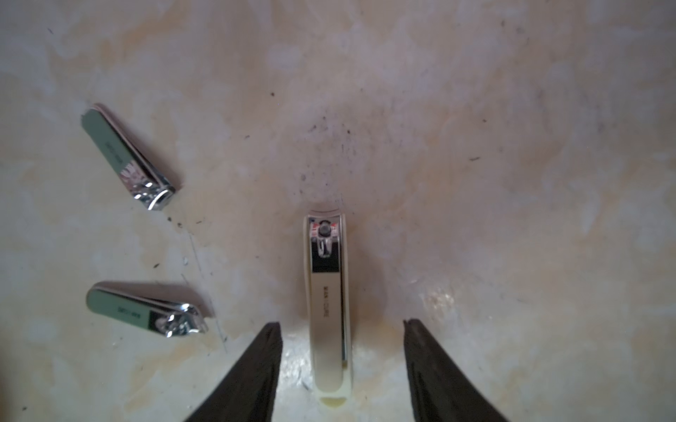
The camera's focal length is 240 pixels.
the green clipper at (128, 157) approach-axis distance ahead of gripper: 47 mm
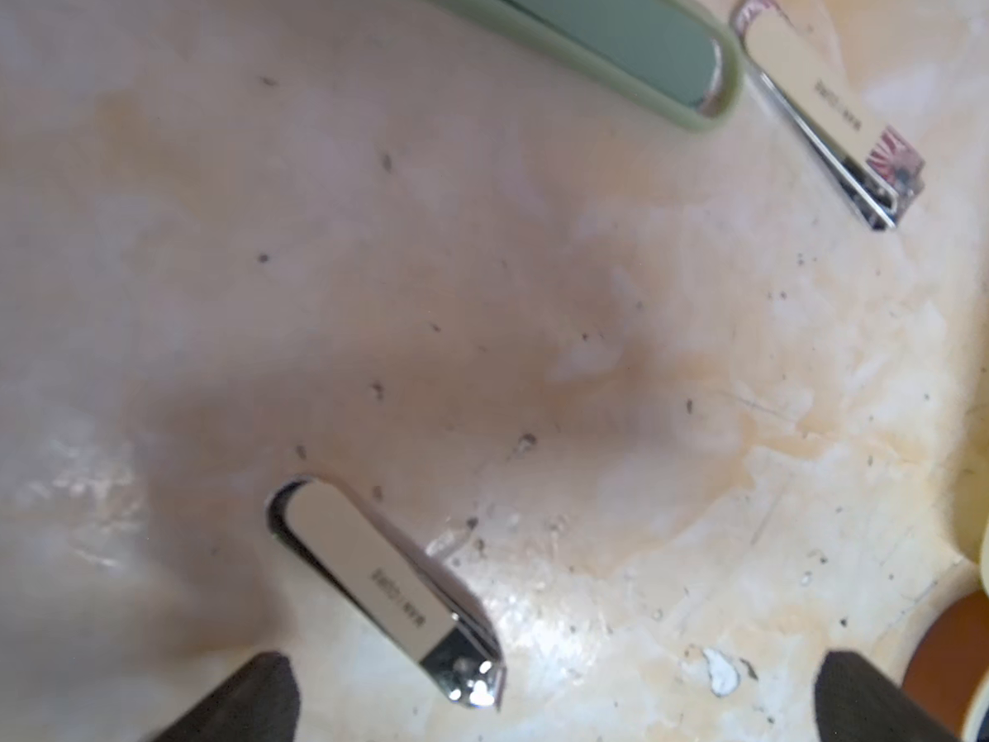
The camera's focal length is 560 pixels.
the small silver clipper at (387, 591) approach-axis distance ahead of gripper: 12 mm
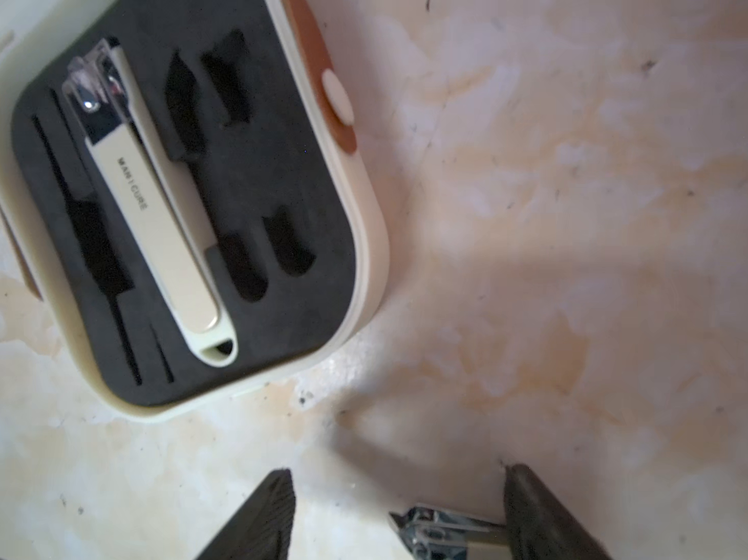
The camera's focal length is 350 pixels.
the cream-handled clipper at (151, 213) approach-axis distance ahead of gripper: 34 mm
